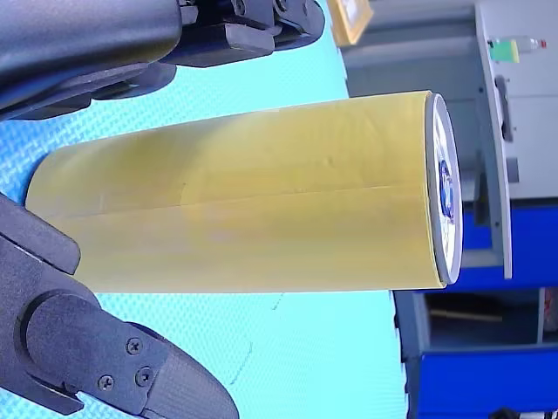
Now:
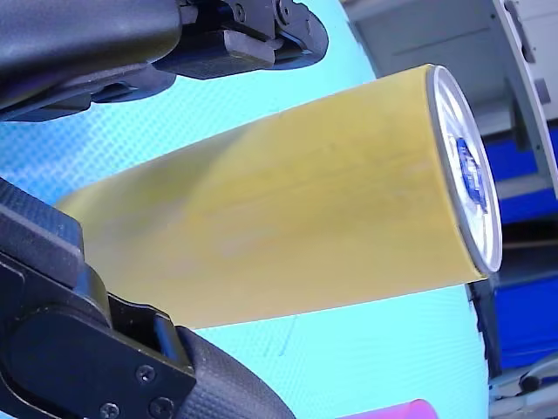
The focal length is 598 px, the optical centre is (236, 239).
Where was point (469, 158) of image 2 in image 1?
moved
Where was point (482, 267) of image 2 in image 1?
moved
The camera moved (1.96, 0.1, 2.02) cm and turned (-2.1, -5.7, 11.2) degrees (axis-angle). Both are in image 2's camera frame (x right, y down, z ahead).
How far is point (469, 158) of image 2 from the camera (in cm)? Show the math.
In image 1: it moved, so can't triangulate
Depth ~ 12.0 cm
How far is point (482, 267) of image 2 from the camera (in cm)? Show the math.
In image 1: it moved, so can't triangulate
Depth ~ 10.8 cm
